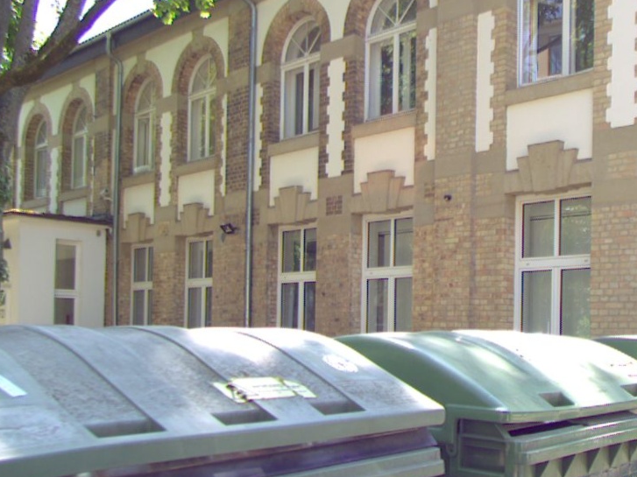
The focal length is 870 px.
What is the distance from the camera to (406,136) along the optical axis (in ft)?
42.8

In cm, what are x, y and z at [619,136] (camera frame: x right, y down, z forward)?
(359, -116, 1047)

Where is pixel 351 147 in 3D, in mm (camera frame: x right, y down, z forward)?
(530, -1360, 13837)

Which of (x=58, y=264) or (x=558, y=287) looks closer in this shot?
(x=558, y=287)

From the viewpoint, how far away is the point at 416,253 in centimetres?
1267

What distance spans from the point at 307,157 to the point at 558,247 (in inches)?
197

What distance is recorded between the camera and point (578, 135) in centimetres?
1093

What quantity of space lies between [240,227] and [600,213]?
23.0 feet

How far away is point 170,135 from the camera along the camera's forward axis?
17802mm

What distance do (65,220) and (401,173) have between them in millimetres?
8596

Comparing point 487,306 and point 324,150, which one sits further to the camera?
point 324,150

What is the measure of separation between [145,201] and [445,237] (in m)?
8.22

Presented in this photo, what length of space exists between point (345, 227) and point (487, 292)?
9.61ft

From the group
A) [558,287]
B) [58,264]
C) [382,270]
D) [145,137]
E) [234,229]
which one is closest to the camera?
[558,287]

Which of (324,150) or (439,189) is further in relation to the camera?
(324,150)

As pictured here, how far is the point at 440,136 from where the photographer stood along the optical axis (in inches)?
488

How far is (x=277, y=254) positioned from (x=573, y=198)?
18.5 ft

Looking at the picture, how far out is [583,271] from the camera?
11.5 m

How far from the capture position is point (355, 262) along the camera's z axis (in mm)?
13752

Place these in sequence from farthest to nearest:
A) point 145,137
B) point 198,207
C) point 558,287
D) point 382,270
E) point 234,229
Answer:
1. point 145,137
2. point 198,207
3. point 234,229
4. point 382,270
5. point 558,287

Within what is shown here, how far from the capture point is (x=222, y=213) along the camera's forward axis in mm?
16313

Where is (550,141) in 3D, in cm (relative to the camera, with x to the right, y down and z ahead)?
(293, -117, 1106)

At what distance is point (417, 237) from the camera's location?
41.5ft
